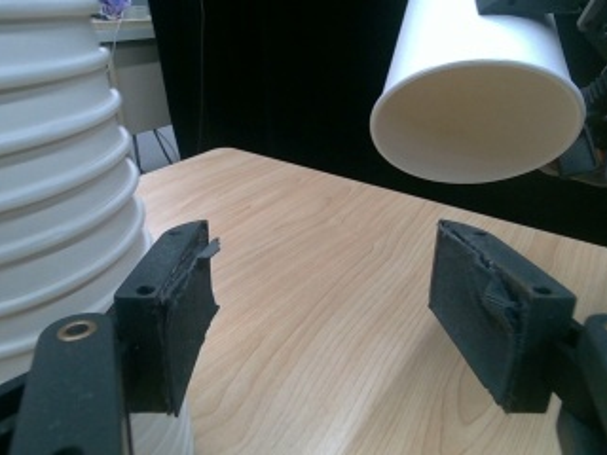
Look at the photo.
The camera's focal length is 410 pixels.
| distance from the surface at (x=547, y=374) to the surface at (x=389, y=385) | 20 centimetres |
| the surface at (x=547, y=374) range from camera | 7 centimetres |
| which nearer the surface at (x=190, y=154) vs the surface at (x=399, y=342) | The surface at (x=399, y=342) |
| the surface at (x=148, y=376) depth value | 7 centimetres |
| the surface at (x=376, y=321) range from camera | 31 centimetres |
